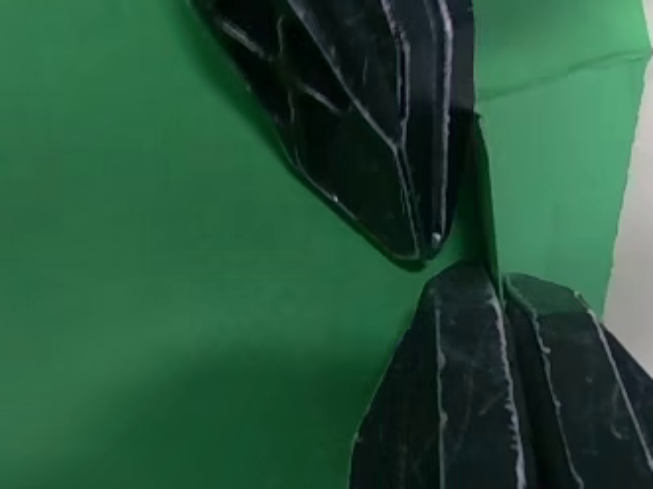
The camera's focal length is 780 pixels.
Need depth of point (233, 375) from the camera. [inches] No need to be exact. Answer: 4
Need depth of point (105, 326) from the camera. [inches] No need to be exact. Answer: 4
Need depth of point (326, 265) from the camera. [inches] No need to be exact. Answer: 4
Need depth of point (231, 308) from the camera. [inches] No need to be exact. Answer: 4
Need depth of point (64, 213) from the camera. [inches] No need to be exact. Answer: 4
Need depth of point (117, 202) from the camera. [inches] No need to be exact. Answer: 4
